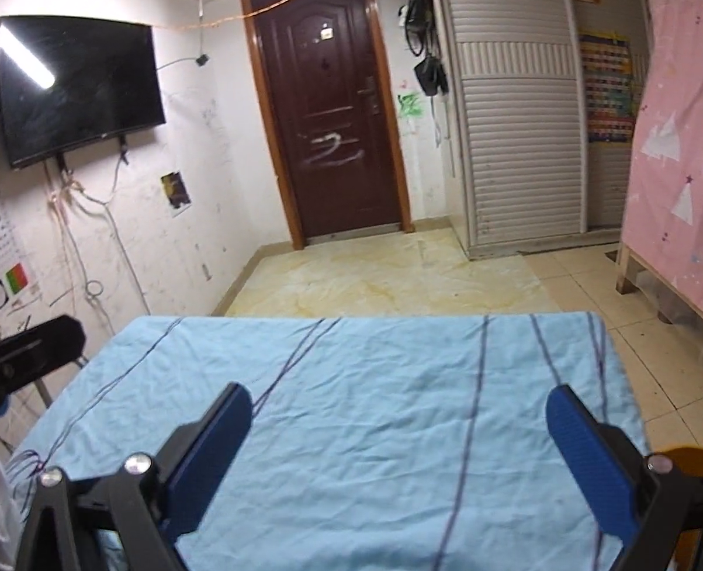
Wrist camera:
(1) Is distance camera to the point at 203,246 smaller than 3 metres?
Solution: yes
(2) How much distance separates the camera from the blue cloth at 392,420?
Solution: 0.235 metres
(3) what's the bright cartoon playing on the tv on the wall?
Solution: there's no cartoon playing, the tv screen is dark with just a light reflecting in it.
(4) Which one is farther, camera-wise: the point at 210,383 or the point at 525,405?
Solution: the point at 210,383
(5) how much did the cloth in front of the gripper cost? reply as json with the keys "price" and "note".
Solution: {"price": null, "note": "can't tell the cloth's price from a photo"}
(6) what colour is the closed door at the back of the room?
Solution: it's a dark reddish brown.
